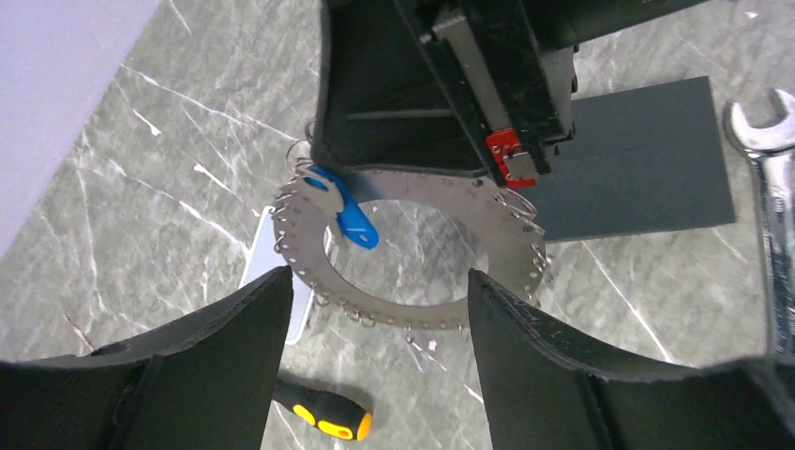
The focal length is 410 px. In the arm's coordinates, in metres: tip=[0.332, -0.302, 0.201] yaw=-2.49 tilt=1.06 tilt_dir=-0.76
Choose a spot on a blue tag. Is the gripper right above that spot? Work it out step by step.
Blue tag: pixel (357, 229)
Where the gripper would land: (450, 284)
Offset right in the picture ≈ -0.018 m
Offset up in the picture ≈ 0.021 m
Picture right, in the arm's axes = (cos(yaw), sin(yaw)) = (cos(-2.49), sin(-2.49)) = (-0.795, -0.606)
Picture up, in the arm's axes = (-sin(yaw), cos(yaw)) = (0.606, -0.795)
Move = offset right × picture right + offset up × picture up = -0.018 × (-0.795, -0.606) + 0.021 × (0.606, -0.795) = (0.027, -0.006) m
Target = tip + move = (0.332, -0.302) + (0.027, -0.006) = (0.359, -0.308) m
Length of the move = √(0.027² + (-0.006)²) = 0.028 m
Lined up (within 0.02 m)? 0.028 ≥ 0.02, so no
